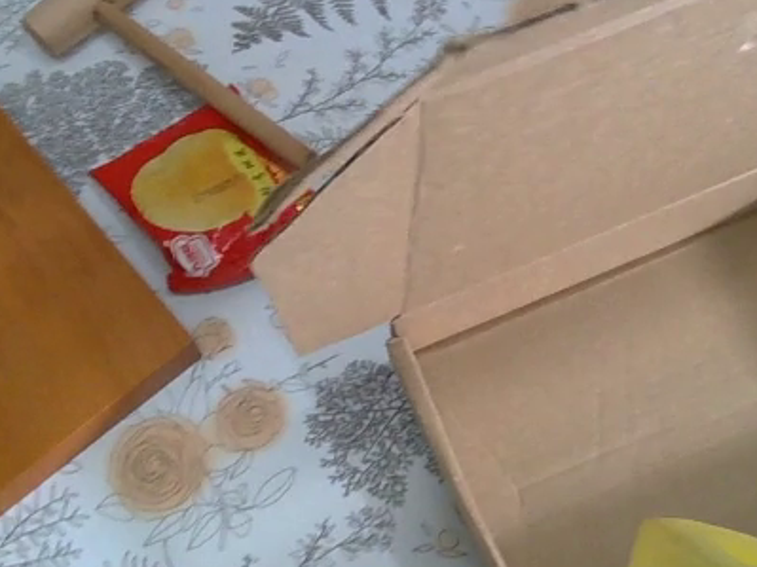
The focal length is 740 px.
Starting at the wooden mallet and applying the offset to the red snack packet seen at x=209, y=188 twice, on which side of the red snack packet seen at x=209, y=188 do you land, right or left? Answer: right
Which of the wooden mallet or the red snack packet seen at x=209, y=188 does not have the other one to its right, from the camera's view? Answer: the red snack packet
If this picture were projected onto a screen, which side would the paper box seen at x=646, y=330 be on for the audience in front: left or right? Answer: right
